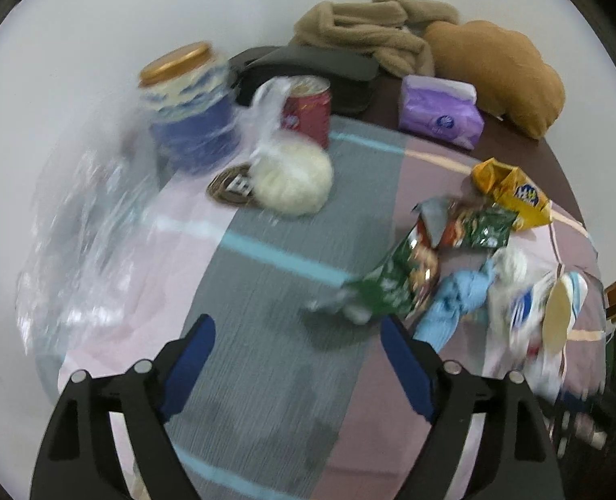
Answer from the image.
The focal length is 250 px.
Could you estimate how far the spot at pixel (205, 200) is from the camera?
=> 26cm
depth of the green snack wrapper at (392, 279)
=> 18cm
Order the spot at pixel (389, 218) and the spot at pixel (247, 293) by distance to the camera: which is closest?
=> the spot at pixel (247, 293)
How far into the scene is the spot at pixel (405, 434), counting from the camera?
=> 15cm
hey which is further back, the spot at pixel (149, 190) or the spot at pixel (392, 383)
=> the spot at pixel (149, 190)
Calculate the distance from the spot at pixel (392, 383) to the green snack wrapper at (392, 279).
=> 9cm
